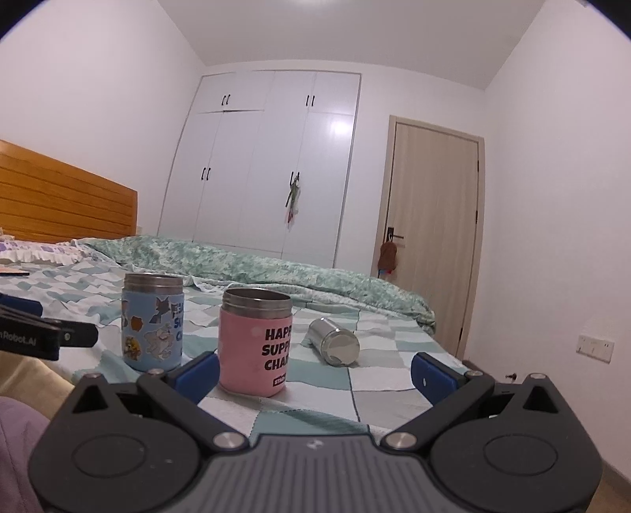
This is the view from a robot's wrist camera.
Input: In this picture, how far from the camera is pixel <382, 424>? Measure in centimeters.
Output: Around 26.0 cm.
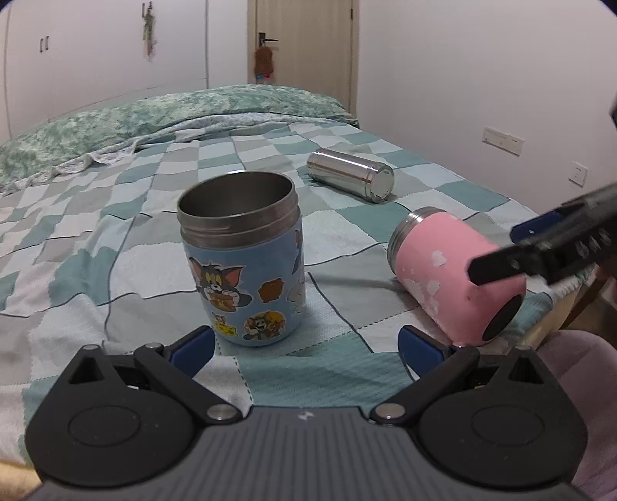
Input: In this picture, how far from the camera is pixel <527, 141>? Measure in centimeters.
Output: Around 102.2 cm.
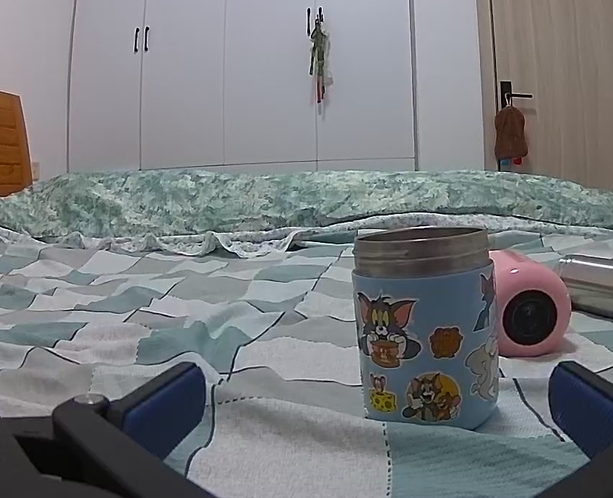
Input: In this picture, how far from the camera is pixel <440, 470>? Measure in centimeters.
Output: Around 23.1 cm.
